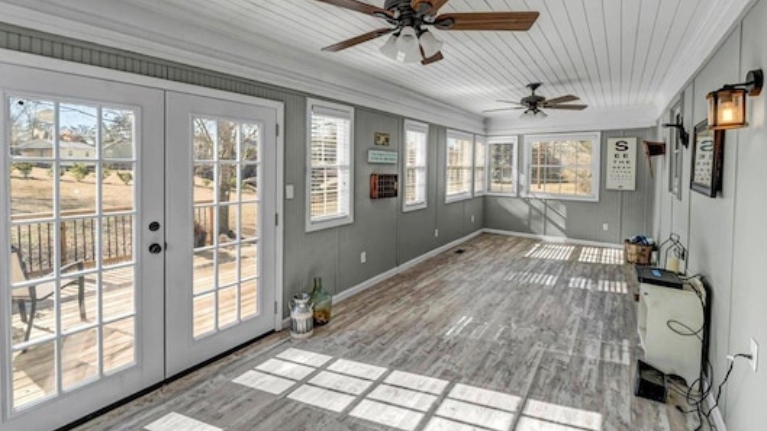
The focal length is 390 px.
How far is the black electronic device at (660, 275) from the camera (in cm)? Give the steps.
Endpoints: (635, 272), (683, 280)
Physical span ≈ 35.9 cm
Apparent span = sqrt((683 - 635)^2 + (280 - 272)^2) = 49 px
Distance = focal length * physical span / apparent span = 390 * 35.9 / 49 = 285.7 cm
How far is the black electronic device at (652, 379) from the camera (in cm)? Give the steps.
Endpoints: (637, 359), (664, 402)
Physical span ≈ 33.9 cm
Apparent span = sqrt((664 - 637)^2 + (402 - 359)^2) = 51 px
Distance = focal length * physical span / apparent span = 390 * 33.9 / 51 = 259.2 cm
